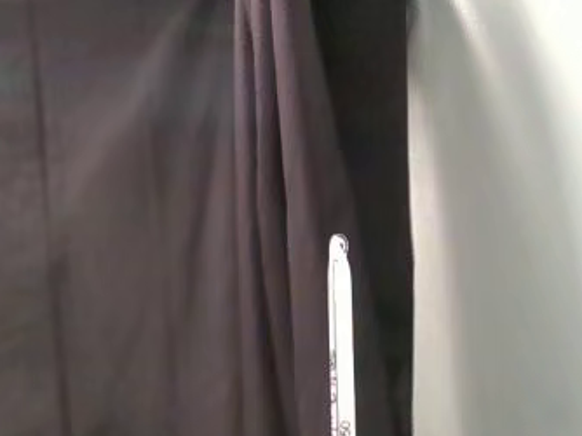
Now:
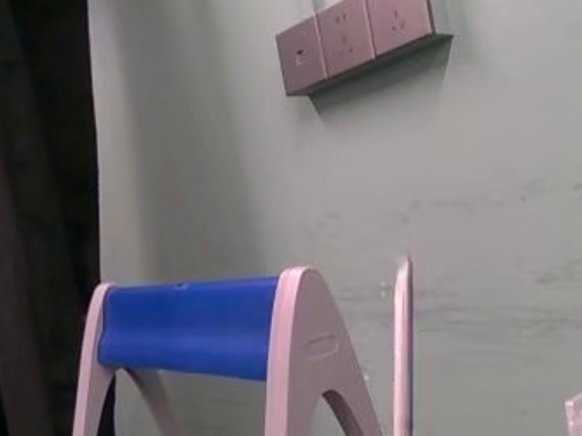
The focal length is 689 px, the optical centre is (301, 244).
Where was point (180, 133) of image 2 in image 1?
[508, 263]
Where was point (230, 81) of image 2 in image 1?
[576, 207]
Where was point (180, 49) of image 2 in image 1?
[511, 172]
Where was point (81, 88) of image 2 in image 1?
[399, 214]
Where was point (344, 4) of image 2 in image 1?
out of view
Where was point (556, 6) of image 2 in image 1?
out of view
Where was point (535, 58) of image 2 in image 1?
out of view
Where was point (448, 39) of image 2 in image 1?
out of view
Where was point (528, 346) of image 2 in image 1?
out of view
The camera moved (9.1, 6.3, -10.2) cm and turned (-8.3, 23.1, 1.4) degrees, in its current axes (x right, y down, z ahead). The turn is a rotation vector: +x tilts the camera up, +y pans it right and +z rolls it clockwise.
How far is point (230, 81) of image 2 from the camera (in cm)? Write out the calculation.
In image 1: (576, 207)
Lens distortion: small
Corrected for the turn = (576, 207) rotated by (8.3, -23.1, -1.4) degrees = (285, 107)
Disparity in x = 285 − 230 = 55 px
Pixels from centre = 285 − 301 = -16 px
Depth = (focal length × move right − pixels from centre × move ahead) ÷ disparity = (689 × 9.1 − (-16) × (-10.2)) ÷ 55 = (6269.9 − 163.2) ÷ 55 = 6106.7 ÷ 55 = 111.0 cm
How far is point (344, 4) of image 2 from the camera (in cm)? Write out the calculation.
In image 1: out of view, so can't triangulate
Depth ≈ 83.3 cm
